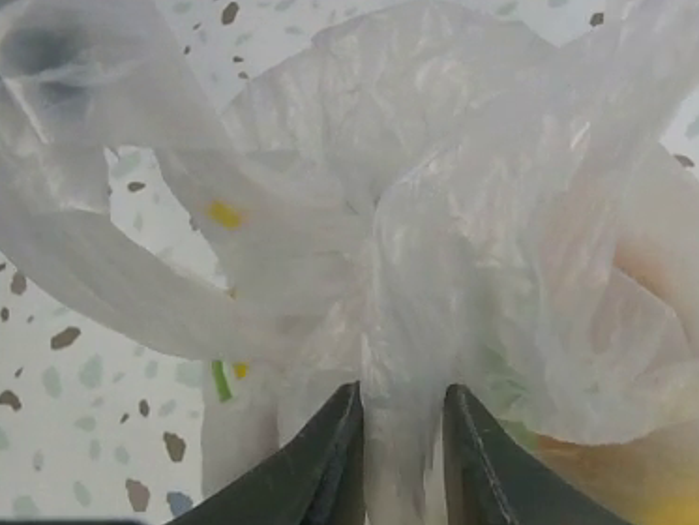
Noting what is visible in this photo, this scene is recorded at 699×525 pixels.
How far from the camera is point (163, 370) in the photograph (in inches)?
16.52

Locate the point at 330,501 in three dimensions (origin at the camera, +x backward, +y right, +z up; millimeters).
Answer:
(-92, -2, -30)

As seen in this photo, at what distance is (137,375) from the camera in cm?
42.3

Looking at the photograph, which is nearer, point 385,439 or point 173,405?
point 385,439

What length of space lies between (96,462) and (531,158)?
0.333 m

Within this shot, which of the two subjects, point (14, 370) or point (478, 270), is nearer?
point (478, 270)

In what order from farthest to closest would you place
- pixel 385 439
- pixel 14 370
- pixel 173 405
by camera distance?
pixel 14 370, pixel 173 405, pixel 385 439

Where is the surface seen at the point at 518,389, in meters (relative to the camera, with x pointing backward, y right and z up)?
(-0.157, 0.037, -0.028)

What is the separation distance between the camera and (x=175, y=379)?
414mm

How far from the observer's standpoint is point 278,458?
102 millimetres

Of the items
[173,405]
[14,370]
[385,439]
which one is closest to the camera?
[385,439]

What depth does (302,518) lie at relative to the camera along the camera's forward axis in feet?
0.261

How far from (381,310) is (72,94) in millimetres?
67

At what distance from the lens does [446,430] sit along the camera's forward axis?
138 millimetres

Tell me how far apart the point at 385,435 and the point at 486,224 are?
0.048m

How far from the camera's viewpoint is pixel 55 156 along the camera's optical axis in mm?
119

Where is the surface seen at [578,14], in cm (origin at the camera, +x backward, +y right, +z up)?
(-44.3, 13.8, 14.9)

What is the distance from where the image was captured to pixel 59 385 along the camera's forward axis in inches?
17.25

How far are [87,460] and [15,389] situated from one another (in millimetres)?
74

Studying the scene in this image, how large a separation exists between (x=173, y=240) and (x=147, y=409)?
0.106 meters

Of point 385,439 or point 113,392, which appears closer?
point 385,439

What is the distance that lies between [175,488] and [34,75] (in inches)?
12.14

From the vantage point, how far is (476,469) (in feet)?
0.318
